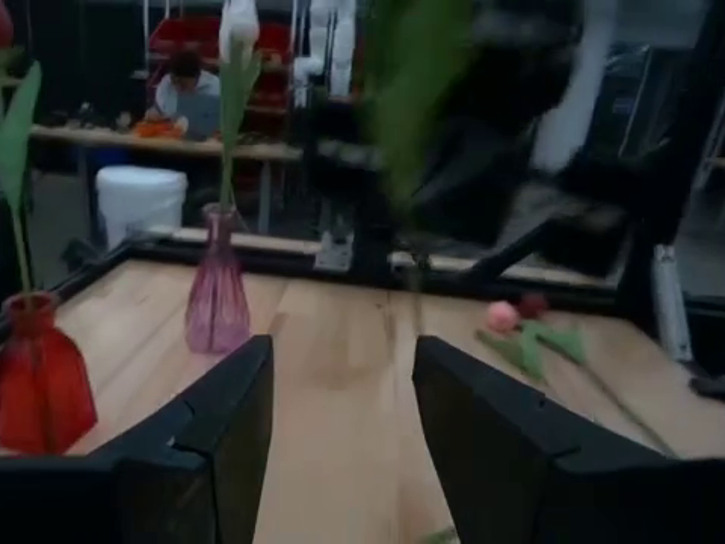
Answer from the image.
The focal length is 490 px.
Prompt: Is the leaf seen at (17, 126) to the gripper's left or to its right?
Response: left

Prompt: how much up/down does the arm need to go, in the end effector's frame, to face the leaf seen at (17, 126) straight on
Measure in millimeters.
Response: up 39 millimeters

Prompt: Would a 100 millimeters advance of the TCP along its approach vector fall short of the leaf seen at (17, 126)?
Response: yep

